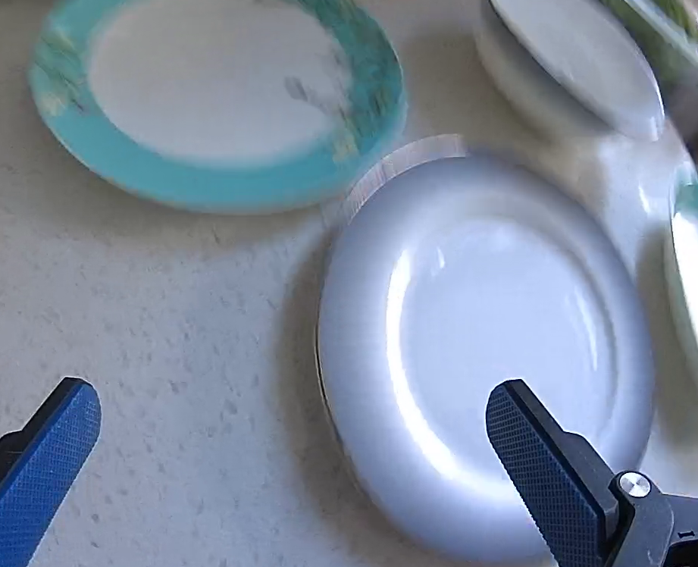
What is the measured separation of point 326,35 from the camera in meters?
0.247

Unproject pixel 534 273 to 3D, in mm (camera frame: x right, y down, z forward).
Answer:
(99, -5, 236)

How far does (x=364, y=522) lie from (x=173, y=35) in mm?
255

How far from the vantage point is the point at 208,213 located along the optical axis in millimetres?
195

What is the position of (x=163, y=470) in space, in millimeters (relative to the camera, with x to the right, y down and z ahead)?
(-66, 70, 153)

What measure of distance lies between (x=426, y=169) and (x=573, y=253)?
102 millimetres

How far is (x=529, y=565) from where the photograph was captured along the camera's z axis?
0.605 ft

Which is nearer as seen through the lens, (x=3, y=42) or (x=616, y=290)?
(x=3, y=42)

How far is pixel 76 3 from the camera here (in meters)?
0.185

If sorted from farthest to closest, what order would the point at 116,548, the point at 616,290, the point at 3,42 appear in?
the point at 616,290, the point at 3,42, the point at 116,548

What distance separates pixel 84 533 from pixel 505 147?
0.302 metres

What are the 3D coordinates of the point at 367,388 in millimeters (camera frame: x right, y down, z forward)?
(7, 40, 176)

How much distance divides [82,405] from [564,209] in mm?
266

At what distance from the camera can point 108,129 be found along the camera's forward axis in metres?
0.180

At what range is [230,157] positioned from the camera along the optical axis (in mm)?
199

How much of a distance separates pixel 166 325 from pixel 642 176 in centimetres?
38.7

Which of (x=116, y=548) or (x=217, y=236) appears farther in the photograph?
(x=217, y=236)

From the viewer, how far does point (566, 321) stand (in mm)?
234

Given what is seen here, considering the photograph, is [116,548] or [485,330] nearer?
[116,548]

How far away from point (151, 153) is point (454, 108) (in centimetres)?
18.5

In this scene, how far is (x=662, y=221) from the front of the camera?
33.2 centimetres

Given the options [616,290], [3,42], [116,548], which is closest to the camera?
[116,548]

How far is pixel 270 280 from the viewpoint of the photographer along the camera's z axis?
193 mm
